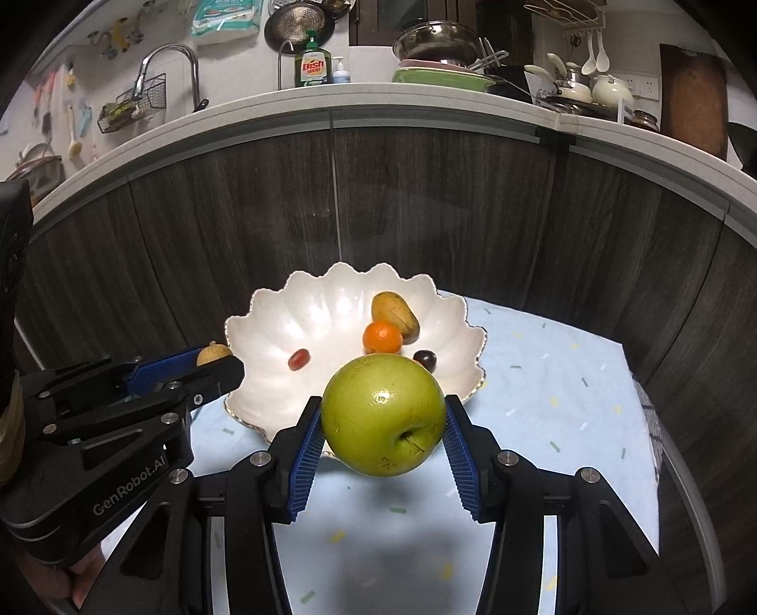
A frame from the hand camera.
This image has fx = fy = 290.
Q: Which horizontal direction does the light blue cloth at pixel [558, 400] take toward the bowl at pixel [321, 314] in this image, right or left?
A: Left.
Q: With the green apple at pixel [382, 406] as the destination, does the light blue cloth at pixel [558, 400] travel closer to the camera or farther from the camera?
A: Closer.
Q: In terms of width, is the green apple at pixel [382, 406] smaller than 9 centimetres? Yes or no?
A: Yes.
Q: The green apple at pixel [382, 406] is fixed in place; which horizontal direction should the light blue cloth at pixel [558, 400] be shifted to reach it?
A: Left.
